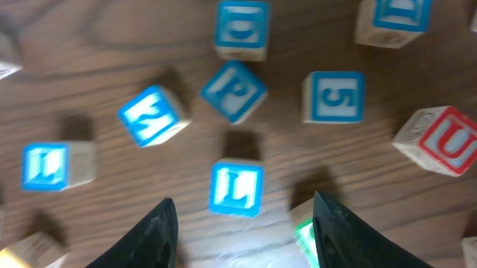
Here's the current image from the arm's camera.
**Question:** Would moving the gripper 8.5 cm in its pointing direction leave it still before the cube at [442, 140]? True or false?
**Answer:** False.

**Question:** My fingers vs the cube at [442, 140]: how far apart, left to right?
**Answer:** Should be 11.7 cm right.

**Question:** Find how much the cube at [442, 140] is above or below the end effector axis, per the wrist camera.
**Answer:** 0.1 cm up in the tool frame.

